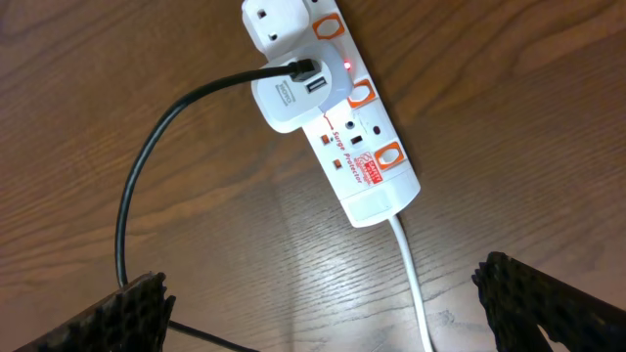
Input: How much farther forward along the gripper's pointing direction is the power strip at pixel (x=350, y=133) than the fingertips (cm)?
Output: 16.9
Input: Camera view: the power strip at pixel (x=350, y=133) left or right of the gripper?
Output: right
